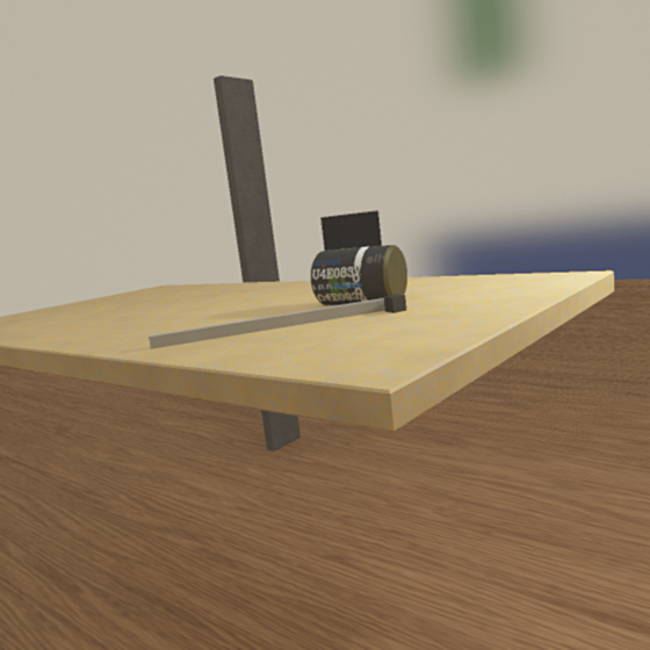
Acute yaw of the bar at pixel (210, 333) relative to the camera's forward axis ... 76 degrees
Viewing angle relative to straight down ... 80 degrees
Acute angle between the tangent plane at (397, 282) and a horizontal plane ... 90 degrees
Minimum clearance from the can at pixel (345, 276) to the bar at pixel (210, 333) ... 0.013 m
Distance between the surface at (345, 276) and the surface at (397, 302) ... 0.092 m
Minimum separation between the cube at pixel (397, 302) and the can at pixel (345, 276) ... 0.025 m
